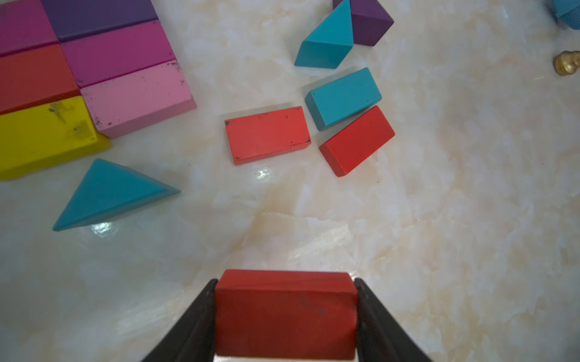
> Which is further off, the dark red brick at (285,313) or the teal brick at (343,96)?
teal brick
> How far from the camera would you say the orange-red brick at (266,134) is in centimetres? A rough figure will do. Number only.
15
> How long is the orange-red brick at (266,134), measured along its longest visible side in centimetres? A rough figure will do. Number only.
6
